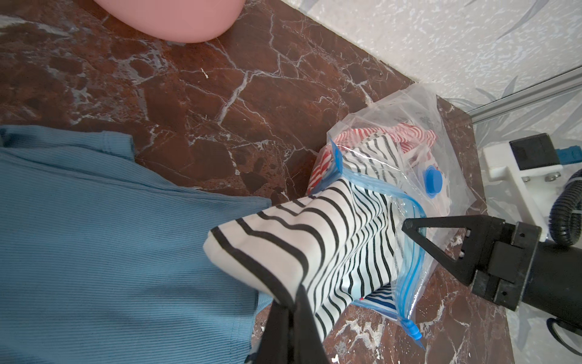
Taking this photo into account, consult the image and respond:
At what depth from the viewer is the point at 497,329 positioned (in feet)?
1.494

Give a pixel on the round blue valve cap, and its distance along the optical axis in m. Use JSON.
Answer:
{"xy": [431, 181], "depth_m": 0.327}

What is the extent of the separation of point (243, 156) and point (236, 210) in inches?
2.56

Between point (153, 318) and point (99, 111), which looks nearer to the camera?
point (153, 318)

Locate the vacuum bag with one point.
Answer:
(419,126)

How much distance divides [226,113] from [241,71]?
0.060m

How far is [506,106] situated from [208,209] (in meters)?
0.794

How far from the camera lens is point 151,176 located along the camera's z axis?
0.568 feet

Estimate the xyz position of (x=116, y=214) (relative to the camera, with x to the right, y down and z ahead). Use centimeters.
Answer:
(-13.6, 2.4, 15.9)

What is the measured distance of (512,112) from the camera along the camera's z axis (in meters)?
0.559

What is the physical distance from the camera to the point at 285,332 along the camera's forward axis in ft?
0.223

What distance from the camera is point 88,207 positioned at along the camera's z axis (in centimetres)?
15.2

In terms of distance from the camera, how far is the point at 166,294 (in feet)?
0.558

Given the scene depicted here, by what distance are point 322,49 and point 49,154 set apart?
0.352m

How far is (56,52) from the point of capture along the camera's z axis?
175 mm

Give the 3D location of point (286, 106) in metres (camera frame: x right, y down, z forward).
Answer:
(-0.005, -0.097, 0.283)

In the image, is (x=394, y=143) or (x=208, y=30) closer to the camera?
(x=208, y=30)

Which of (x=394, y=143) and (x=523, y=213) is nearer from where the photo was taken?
(x=523, y=213)

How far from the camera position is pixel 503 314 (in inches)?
18.91

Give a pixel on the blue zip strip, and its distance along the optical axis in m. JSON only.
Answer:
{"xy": [412, 261], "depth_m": 0.244}
